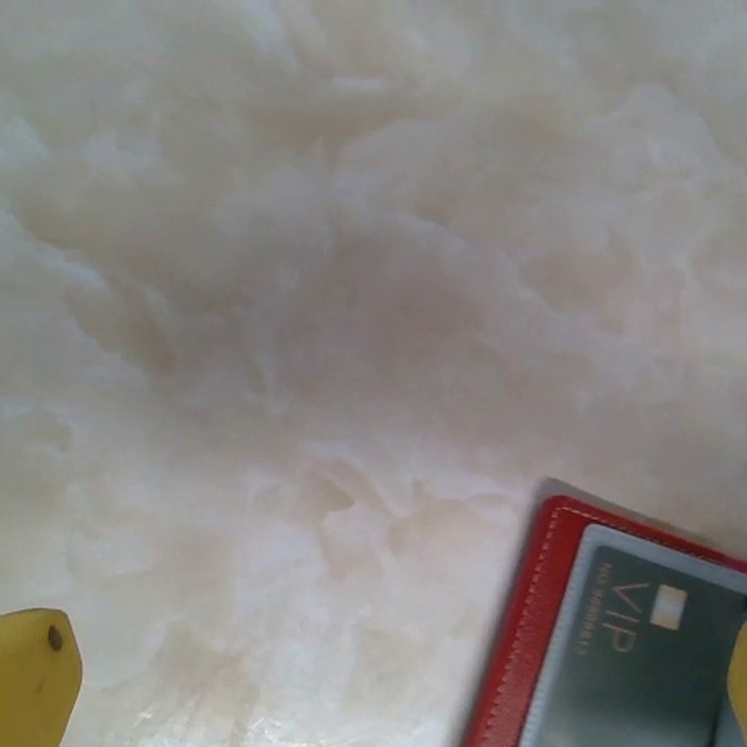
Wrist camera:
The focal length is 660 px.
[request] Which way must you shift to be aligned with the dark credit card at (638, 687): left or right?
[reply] Right.
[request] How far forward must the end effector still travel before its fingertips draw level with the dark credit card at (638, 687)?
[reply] 0.061 m.
